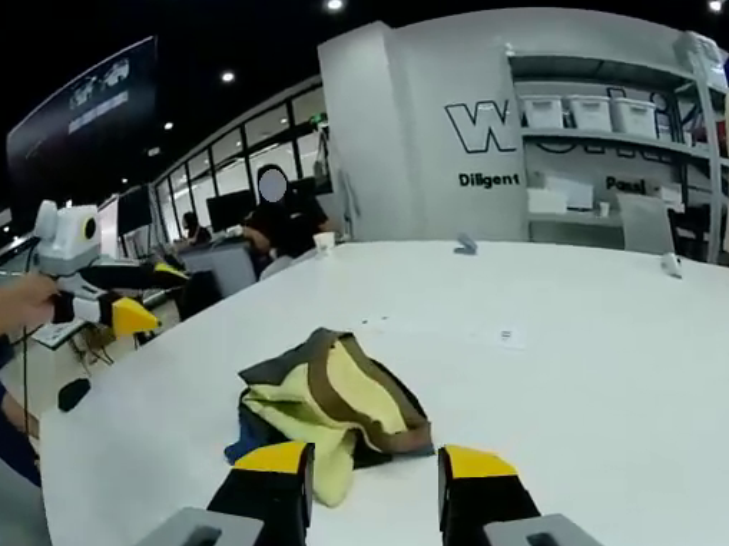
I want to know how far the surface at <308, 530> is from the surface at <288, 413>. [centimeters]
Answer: The distance is about 11.6 cm.
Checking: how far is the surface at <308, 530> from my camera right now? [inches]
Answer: I'd say 6.6 in.
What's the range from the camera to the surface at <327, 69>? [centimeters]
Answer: The surface at <327, 69> sits about 240.9 cm away.
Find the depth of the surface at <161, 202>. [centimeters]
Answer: About 510.1 cm from the camera.
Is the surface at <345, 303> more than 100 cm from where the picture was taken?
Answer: Nope
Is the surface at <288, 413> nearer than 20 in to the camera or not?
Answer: Yep
